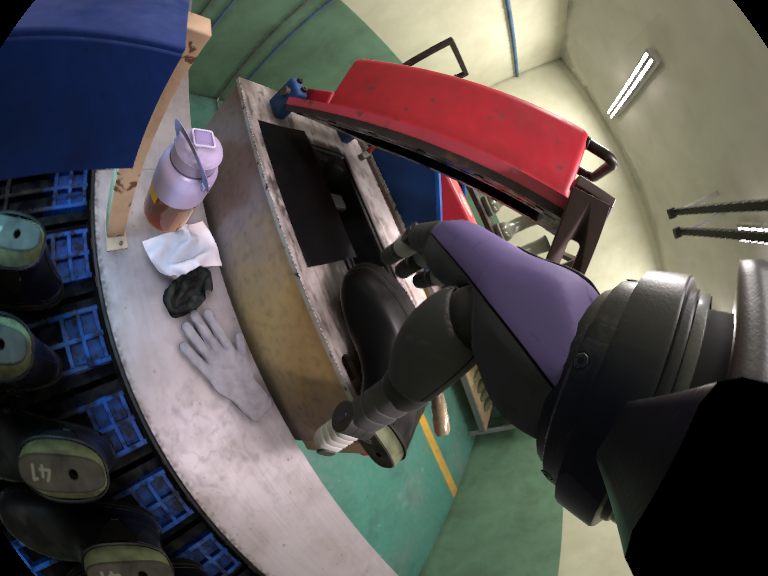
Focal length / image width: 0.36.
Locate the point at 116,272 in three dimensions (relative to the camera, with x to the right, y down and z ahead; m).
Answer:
(-0.438, -0.025, 0.293)

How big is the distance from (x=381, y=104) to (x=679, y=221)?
290.3 centimetres

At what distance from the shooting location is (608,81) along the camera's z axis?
1429 millimetres

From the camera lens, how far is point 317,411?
44.3 cm

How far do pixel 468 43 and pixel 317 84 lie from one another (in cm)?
142.2

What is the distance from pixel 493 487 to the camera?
6.736 feet

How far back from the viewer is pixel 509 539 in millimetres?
1355

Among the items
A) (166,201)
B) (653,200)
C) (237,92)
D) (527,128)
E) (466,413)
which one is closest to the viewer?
(527,128)

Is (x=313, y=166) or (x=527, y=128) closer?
(x=527, y=128)

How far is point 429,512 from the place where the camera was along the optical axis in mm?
1764

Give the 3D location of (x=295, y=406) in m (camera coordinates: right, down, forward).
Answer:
(-0.170, 0.227, 0.471)

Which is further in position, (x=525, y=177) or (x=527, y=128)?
(x=527, y=128)

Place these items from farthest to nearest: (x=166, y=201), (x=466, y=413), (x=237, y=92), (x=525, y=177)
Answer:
(x=466, y=413) > (x=237, y=92) > (x=166, y=201) > (x=525, y=177)

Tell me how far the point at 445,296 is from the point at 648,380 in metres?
0.065

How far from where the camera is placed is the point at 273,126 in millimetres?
441

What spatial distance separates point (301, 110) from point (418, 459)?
2359mm

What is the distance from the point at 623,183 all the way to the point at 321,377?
135.99 inches

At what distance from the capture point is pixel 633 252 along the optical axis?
7.002 ft

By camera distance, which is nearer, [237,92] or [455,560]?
[237,92]

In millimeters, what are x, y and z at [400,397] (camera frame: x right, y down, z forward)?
(7, 44, 102)

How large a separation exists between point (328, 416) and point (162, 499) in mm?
351

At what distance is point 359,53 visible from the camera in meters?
1.554

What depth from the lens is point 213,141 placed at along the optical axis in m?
0.317
